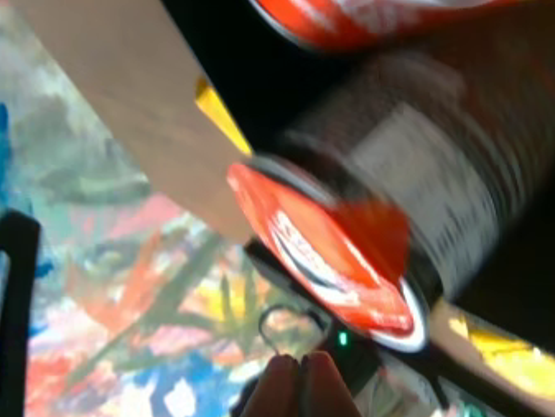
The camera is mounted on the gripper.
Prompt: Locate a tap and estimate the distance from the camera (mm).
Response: There isn't a tap in this view.

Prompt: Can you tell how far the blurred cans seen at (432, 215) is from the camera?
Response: 122 mm

